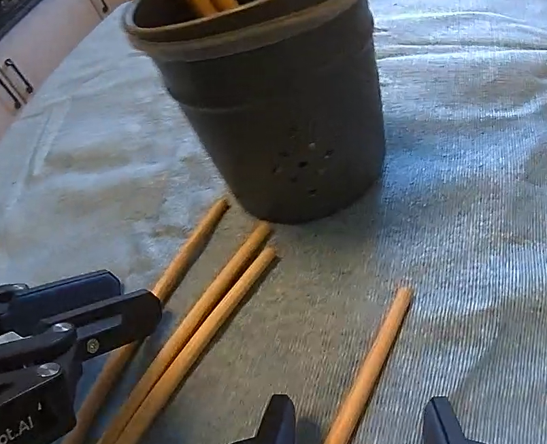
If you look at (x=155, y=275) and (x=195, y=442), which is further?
(x=155, y=275)

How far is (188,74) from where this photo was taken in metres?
0.117

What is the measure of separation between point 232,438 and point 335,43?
0.435ft

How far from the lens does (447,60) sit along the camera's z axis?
0.700ft

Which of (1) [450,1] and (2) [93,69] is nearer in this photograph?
(1) [450,1]

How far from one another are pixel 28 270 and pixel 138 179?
91 mm

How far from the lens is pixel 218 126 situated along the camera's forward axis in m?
0.137

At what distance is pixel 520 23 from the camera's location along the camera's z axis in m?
0.222

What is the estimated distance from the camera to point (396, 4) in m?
0.271

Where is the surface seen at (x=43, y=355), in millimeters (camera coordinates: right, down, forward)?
(-72, 36, 109)

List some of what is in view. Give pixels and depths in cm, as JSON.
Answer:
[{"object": "lone chopstick", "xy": [358, 407], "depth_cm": 12.2}]

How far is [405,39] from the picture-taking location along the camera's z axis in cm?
23.6

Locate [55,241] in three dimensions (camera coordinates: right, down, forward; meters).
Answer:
(-0.135, 0.006, 0.233)

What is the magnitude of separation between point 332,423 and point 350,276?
5.5 centimetres

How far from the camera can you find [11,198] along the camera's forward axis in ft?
0.961

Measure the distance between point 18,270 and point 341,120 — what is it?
0.219 meters

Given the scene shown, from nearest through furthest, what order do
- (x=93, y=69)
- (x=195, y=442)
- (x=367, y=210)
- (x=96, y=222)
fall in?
1. (x=195, y=442)
2. (x=367, y=210)
3. (x=96, y=222)
4. (x=93, y=69)

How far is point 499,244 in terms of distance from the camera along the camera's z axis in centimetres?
14.1
